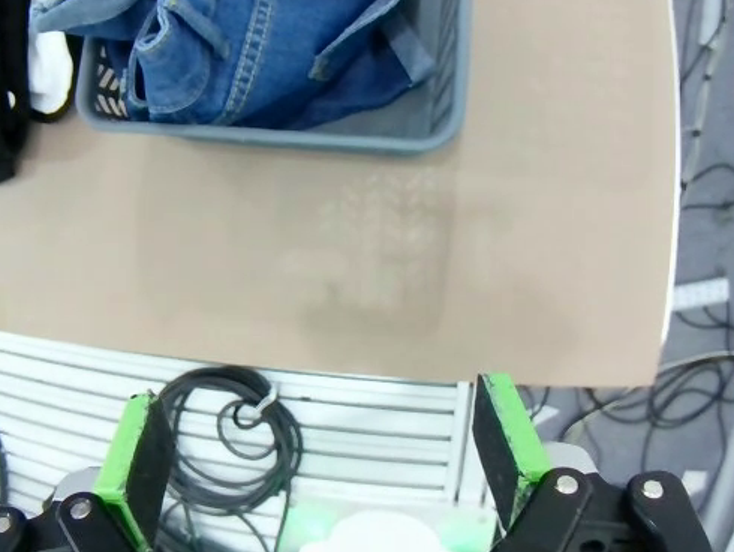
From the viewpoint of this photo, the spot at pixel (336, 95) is 372 millimetres away.
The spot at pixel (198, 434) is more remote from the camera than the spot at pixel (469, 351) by 171 millimetres.
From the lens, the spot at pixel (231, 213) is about 408 millimetres away.
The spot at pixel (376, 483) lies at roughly 574 millimetres from the camera.
